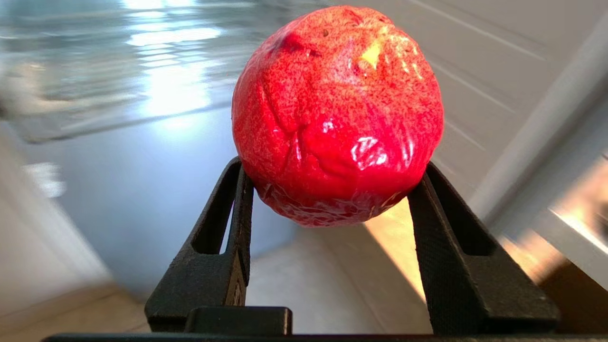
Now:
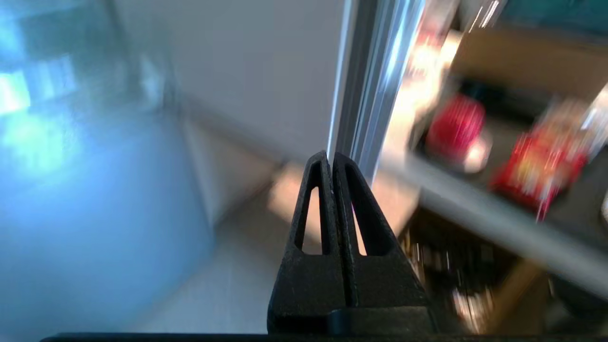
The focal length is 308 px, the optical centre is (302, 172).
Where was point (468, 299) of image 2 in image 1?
out of view
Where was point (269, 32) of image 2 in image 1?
[494, 26]
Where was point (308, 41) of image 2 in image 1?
[556, 46]
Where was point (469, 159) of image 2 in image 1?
out of view
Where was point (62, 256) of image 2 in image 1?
[174, 199]
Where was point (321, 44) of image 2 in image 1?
[576, 55]
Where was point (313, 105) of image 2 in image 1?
[513, 131]
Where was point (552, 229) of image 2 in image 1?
out of view
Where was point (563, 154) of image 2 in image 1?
out of view
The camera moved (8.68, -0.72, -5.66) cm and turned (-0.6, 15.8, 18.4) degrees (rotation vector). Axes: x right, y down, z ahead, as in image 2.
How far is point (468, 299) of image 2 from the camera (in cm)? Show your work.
In image 1: out of view, so can't triangulate
Depth by eye ≈ 122.8 cm
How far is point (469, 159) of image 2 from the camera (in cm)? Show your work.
In image 1: out of view, so can't triangulate
Depth by eye ≈ 50.8 cm
